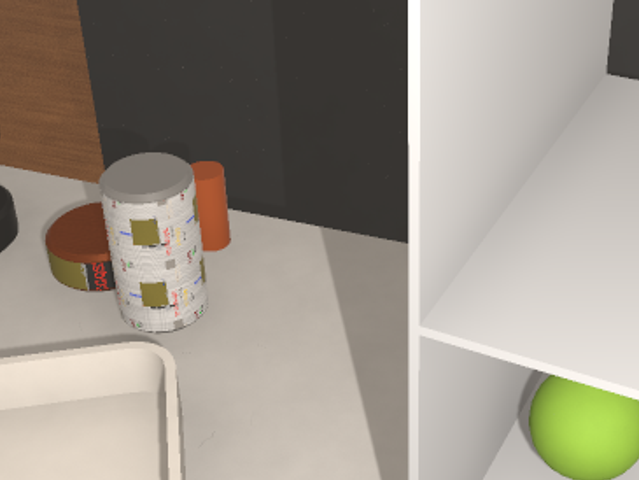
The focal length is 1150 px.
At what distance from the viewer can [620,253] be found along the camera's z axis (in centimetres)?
59.4

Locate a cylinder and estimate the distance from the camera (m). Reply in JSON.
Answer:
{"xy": [212, 205], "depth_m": 0.939}

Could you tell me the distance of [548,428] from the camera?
0.695 metres

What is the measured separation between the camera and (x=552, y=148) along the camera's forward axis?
27.03 inches

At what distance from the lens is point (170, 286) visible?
2.791 ft

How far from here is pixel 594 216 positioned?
623 mm
